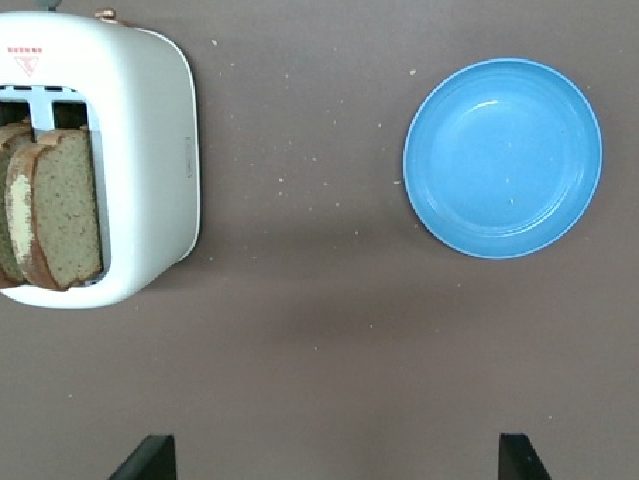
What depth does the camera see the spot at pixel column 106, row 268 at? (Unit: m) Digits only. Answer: 0.443
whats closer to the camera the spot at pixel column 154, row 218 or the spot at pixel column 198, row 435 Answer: spot at pixel column 154, row 218
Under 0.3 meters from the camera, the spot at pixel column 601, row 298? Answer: No.
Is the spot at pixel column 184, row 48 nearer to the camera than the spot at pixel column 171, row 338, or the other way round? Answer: spot at pixel column 184, row 48
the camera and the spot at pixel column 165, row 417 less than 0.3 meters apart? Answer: No.
